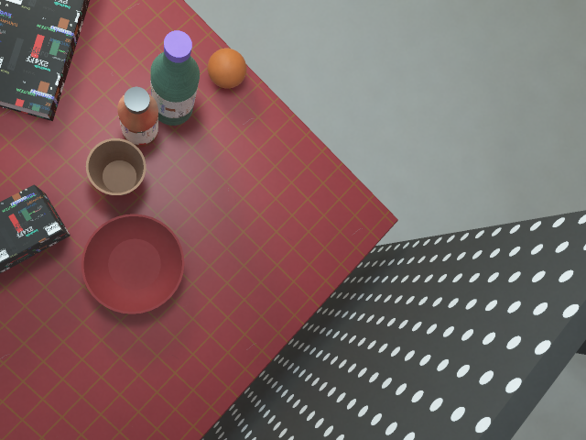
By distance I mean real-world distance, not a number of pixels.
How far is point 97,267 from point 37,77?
10.49 inches

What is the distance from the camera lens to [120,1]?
2.853 feet

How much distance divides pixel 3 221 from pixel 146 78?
286 mm

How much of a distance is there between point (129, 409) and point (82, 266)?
0.21 metres

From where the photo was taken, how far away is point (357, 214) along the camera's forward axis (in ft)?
3.01

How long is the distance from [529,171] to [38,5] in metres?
1.62

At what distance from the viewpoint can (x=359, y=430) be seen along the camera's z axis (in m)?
0.60

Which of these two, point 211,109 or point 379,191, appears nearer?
point 211,109

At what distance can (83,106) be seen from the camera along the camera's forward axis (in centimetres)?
84.3

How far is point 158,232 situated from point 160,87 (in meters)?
0.21

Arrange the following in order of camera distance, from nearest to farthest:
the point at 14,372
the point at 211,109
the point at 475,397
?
the point at 475,397
the point at 14,372
the point at 211,109

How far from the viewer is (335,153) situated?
1.82 meters

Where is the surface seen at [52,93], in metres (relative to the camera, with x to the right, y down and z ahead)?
(-0.323, -0.171, 0.801)

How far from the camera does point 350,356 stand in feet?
2.57

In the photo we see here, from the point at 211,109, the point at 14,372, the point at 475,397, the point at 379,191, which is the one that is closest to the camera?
the point at 475,397

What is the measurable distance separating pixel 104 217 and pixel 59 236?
0.245 ft

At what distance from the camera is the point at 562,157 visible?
2.00 metres

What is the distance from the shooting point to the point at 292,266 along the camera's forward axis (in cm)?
88.6

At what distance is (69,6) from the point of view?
0.82 metres

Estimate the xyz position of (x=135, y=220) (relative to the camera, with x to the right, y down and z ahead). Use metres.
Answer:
(-0.216, 0.001, 0.813)

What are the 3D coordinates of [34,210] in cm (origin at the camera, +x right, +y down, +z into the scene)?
(-32.1, -1.2, 73.8)

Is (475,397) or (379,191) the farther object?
(379,191)

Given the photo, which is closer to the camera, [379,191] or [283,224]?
[283,224]
